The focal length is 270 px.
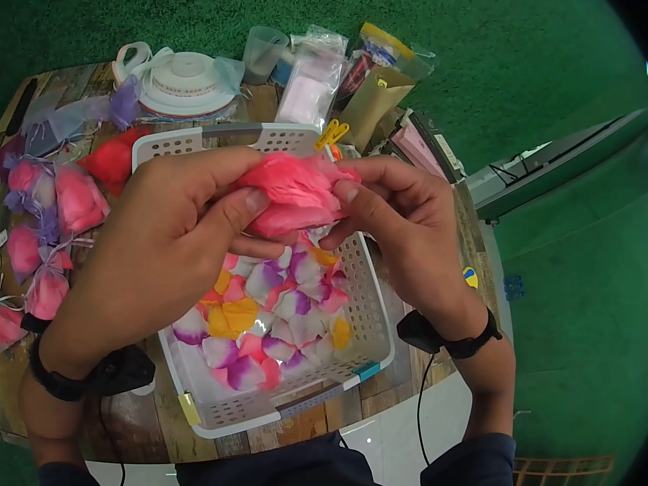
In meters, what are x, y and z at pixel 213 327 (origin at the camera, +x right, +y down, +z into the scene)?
(-0.126, 0.099, 0.280)

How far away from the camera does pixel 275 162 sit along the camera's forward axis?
0.432 ft

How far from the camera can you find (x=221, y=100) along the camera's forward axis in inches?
15.86

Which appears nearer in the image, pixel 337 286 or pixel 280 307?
pixel 280 307

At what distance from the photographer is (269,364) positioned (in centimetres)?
30.7

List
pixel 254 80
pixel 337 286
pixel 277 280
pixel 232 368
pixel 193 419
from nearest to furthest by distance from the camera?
pixel 193 419 → pixel 232 368 → pixel 277 280 → pixel 337 286 → pixel 254 80

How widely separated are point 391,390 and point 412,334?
7.94 inches

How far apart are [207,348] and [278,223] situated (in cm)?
21.2

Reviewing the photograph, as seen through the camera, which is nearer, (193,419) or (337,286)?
(193,419)

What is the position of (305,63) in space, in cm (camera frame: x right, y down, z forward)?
(-2.1, -34.4, 43.1)

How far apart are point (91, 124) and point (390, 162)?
448 mm

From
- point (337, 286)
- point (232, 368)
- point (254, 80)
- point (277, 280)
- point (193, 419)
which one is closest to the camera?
point (193, 419)

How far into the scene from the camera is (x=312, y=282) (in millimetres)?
363

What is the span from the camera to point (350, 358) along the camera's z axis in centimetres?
33.7

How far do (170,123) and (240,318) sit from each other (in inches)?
12.74

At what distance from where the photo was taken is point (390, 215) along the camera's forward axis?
15.9 cm

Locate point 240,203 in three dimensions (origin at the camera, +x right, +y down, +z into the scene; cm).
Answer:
(-4.4, -2.1, 13.7)

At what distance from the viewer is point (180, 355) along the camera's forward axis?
0.854 feet

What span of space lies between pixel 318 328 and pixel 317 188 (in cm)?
25.0

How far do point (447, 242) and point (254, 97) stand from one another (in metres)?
0.446

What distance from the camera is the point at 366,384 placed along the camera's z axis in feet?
1.213

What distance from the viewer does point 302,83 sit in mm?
451
